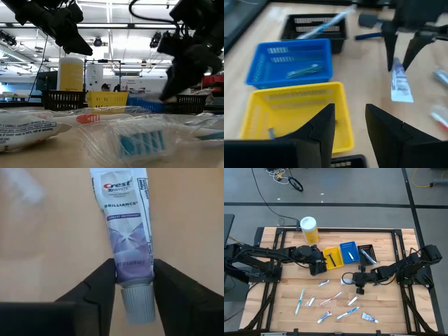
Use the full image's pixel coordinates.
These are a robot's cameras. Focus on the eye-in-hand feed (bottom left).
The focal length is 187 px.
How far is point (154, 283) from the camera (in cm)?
9.8
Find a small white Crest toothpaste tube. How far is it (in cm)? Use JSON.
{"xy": [122, 216], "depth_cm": 10.4}
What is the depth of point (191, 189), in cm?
16.9
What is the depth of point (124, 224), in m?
0.102
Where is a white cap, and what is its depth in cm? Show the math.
Pixel: (138, 302)
Endpoints: (136, 284), (143, 323)
Apparent size = √((143 - 136)² + (323 - 284)²) = 40 px
Physical size ≈ 2.0 cm
Distance = focal length × physical size / apparent size = 187 × 2.0 / 40 = 9.3 cm
